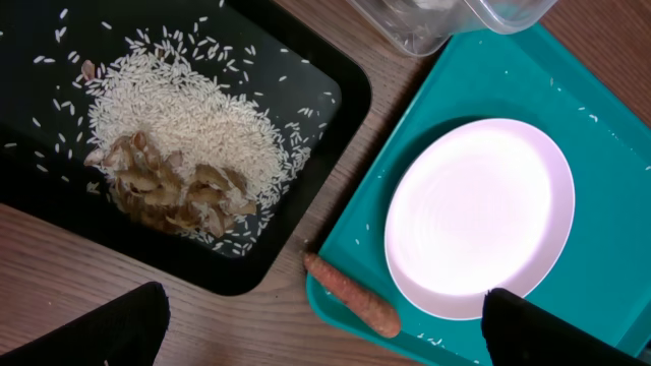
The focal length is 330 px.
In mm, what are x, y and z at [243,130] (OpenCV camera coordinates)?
(-61, -40, 246)

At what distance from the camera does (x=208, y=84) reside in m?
0.236

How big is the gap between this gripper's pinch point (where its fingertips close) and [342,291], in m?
0.179

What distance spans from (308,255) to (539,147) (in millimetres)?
223

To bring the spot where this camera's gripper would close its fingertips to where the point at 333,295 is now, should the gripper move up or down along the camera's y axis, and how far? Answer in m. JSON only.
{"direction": "down", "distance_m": 0.066}

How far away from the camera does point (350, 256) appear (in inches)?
11.48

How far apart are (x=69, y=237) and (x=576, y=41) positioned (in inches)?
17.72

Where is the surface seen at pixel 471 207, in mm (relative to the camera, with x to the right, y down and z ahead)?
(132, 22, 300)

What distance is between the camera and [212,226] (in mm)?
253

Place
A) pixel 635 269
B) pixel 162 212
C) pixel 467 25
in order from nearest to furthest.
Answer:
1. pixel 467 25
2. pixel 162 212
3. pixel 635 269

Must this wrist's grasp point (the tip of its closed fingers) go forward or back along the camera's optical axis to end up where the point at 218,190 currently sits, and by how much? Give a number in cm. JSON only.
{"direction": "forward", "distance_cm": 14.8}

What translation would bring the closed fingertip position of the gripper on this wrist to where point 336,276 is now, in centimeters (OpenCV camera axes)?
(0.9, 4.0, 16.8)

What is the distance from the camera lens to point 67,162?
0.230m

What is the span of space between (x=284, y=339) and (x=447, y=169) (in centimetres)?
21.2

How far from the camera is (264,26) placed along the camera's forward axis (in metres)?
0.235

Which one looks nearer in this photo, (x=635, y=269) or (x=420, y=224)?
(x=420, y=224)

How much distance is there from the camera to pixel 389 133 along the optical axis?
277 millimetres

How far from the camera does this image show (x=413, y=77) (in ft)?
0.887

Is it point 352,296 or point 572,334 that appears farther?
point 352,296

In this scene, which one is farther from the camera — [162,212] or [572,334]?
[162,212]

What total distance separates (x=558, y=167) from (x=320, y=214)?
217 millimetres

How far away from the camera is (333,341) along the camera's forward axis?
31.3 cm

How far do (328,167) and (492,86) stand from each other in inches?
6.50

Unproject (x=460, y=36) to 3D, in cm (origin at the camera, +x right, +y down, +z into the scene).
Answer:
(10.7, -11.8, 26.2)

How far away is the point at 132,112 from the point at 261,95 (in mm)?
90

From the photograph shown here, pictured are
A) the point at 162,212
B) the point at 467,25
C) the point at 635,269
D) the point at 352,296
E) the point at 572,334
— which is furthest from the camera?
the point at 635,269

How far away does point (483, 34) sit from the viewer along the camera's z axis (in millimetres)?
269
